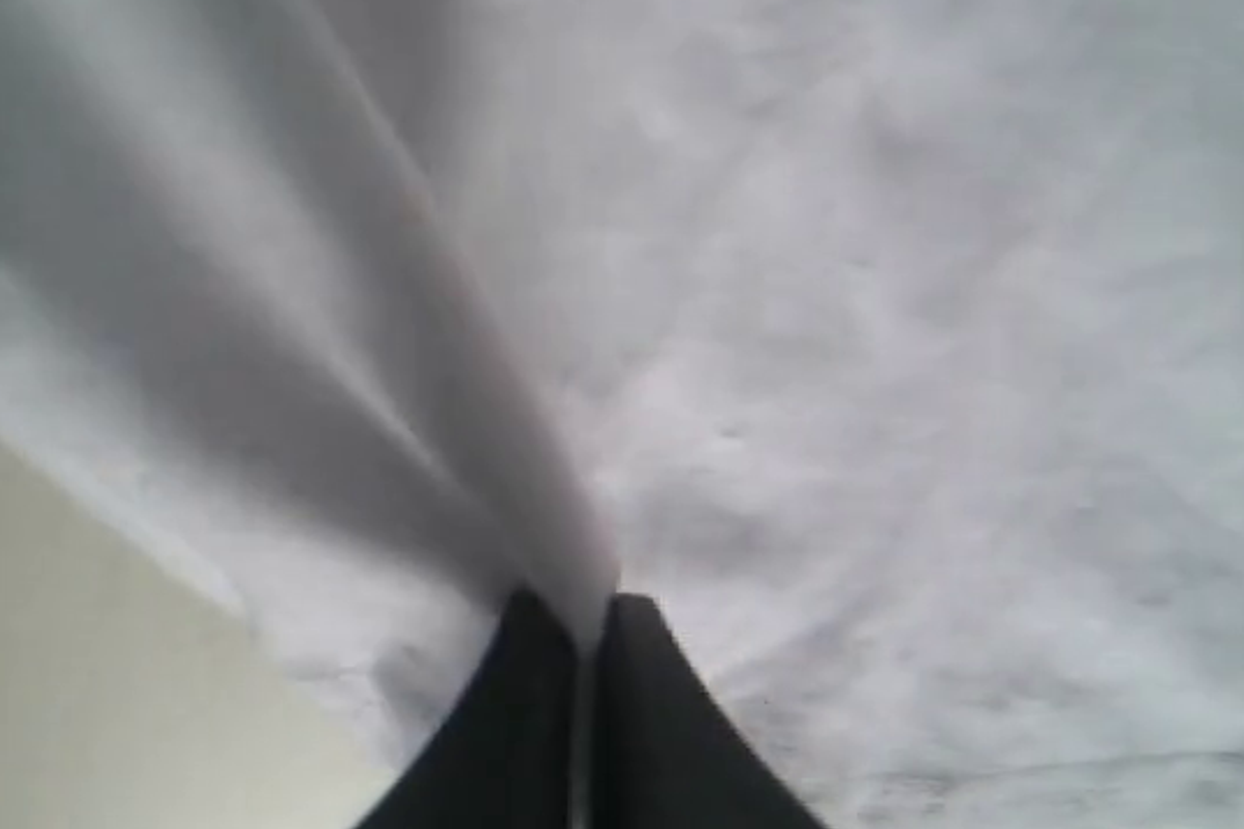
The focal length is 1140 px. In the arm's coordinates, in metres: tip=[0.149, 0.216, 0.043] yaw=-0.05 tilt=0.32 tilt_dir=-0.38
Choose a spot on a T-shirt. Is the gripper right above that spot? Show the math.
T-shirt: at (881, 313)
Going straight down, the gripper lands at: (478, 453)
Gap right in the image: about 0.064 m
Gap up in the image: about 0.013 m
Image right, in the arm's axes = (cos(yaw), sin(yaw)) = (cos(-0.05), sin(-0.05)) = (0.999, -0.050)
Image up, in the arm's axes = (-sin(yaw), cos(yaw)) = (0.050, 0.999)
Move = gap right * image right + gap up * image up = 0.064 * (0.999, -0.050) + 0.013 * (0.050, 0.999) = (0.065, 0.010) m
Goal = tip + move = (0.149, 0.216) + (0.065, 0.010) = (0.214, 0.226) m
Distance to move = sqrt(0.065^2 + 0.010^2) = 0.066 m
Lined up (within 0.02 m)? 0.066 >= 0.02, so no
